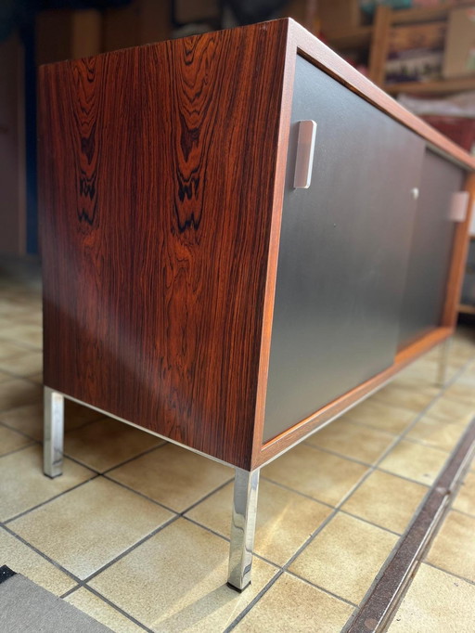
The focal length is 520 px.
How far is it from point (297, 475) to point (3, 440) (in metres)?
0.76

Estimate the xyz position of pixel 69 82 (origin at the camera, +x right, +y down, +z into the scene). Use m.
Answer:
(-0.32, -0.44, 0.97)

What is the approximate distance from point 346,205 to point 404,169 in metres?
0.32

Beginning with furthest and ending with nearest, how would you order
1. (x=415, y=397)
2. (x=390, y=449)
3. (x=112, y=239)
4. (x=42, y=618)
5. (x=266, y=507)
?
1. (x=415, y=397)
2. (x=390, y=449)
3. (x=266, y=507)
4. (x=112, y=239)
5. (x=42, y=618)

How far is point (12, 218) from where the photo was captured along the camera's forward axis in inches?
196

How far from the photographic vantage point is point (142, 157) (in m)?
0.88

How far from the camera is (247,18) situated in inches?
133

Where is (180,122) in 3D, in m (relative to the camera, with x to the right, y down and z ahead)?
(-0.09, -0.31, 0.83)

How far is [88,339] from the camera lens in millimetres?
1031

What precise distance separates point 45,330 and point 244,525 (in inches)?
23.1

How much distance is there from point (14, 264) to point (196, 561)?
4316mm

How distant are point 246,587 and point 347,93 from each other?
0.88 metres

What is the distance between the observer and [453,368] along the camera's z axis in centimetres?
236

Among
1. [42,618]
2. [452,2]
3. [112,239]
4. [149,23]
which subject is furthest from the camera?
[149,23]

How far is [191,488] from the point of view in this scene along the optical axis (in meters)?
1.18

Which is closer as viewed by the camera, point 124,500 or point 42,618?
point 42,618

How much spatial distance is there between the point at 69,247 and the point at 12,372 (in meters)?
1.01

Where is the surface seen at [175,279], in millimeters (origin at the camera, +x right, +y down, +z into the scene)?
(-105, -62, 875)

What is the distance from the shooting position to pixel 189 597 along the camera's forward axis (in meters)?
0.85

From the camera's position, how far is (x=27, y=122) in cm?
480

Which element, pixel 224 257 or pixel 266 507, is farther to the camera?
pixel 266 507

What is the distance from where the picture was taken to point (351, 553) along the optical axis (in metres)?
1.00

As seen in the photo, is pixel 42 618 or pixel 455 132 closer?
pixel 42 618
